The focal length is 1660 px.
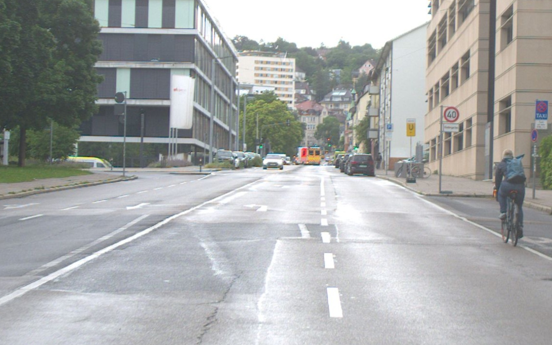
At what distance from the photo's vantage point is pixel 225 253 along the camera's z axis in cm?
2348

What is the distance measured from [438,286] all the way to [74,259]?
5547 mm

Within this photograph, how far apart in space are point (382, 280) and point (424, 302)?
254cm

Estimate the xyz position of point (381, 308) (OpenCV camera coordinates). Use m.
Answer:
(1.01, 1.30, 16.04)

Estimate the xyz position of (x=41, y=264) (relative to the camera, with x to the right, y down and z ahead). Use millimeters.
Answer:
(-2992, 1170, 21065)

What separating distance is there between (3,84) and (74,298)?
62.5m

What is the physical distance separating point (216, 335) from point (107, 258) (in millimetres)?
8753

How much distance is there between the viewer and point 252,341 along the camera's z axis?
43.1ft

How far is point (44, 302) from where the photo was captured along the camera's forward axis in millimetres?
15966

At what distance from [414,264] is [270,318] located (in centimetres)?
735

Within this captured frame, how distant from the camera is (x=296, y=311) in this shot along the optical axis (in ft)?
50.5

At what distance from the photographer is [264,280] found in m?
18.9

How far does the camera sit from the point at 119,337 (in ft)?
43.9

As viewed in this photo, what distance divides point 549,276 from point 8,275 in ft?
22.0

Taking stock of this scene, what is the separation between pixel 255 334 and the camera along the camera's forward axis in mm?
13544

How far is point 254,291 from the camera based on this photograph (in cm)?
1747

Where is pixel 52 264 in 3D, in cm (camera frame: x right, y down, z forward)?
(-285, 117, 2108)

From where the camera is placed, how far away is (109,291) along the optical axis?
17.5m
